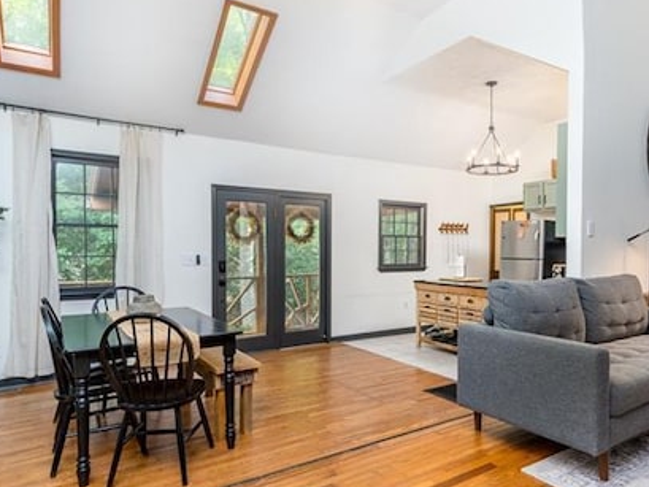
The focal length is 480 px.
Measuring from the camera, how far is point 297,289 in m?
6.12

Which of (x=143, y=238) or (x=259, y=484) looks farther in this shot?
(x=143, y=238)

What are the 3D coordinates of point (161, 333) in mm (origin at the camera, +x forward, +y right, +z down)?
(2996, -948, 545)

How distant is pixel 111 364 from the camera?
8.57ft

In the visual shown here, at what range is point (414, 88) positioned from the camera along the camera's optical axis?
19.2 ft

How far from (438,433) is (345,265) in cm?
357

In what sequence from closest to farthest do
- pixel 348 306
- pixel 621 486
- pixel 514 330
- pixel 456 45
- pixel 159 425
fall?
pixel 621 486 < pixel 514 330 < pixel 159 425 < pixel 456 45 < pixel 348 306

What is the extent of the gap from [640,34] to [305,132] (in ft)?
12.0

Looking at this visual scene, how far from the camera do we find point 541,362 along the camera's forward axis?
2.46 metres

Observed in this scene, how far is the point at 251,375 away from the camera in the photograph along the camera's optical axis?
3.19 metres

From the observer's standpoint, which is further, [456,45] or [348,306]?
[348,306]

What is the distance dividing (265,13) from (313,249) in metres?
2.75

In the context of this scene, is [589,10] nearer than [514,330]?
No

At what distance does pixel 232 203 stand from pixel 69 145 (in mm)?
1625

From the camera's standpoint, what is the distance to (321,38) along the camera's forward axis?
5.02 m

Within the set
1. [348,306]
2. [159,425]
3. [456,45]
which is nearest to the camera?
[159,425]

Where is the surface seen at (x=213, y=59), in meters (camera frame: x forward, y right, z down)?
(4.95, -1.03, -1.77)

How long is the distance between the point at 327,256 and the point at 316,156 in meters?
1.29

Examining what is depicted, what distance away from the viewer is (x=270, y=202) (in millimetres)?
5962

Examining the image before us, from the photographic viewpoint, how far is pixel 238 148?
19.1 feet

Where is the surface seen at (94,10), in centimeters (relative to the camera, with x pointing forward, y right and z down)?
(433, -183, -189)

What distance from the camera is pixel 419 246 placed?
7.10 m

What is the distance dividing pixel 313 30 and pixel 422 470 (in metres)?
4.16
